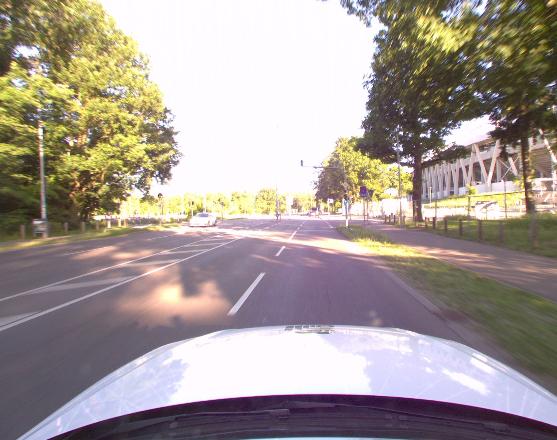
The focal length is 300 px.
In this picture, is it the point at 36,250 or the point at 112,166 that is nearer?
the point at 36,250

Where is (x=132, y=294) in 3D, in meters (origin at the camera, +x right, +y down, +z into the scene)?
(-2.65, 1.34, 5.95)

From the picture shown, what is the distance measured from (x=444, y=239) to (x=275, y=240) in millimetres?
8183

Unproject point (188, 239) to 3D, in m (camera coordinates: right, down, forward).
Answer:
(-4.91, 1.03, 17.62)

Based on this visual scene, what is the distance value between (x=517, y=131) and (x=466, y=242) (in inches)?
686

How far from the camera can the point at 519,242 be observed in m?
10.1

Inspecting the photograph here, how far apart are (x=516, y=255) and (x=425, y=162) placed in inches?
747

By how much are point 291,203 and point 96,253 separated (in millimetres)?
64606

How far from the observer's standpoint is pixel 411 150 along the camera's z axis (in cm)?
2637

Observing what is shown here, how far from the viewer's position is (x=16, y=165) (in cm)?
2279

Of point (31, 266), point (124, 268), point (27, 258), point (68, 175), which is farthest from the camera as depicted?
point (68, 175)

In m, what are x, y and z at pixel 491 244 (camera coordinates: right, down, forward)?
(8.27, 0.93, 10.98)

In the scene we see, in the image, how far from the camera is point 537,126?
65.0 feet

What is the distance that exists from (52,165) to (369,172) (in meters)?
60.7

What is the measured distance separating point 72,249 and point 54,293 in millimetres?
8062

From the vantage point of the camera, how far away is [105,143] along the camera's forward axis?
25008mm

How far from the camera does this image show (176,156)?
3000cm

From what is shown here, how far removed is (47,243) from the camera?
1580cm

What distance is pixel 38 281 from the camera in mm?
7310

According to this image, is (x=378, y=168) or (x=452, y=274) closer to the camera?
(x=452, y=274)

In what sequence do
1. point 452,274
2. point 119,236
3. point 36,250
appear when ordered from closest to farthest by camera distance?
1. point 452,274
2. point 36,250
3. point 119,236

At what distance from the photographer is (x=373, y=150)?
27.8 metres
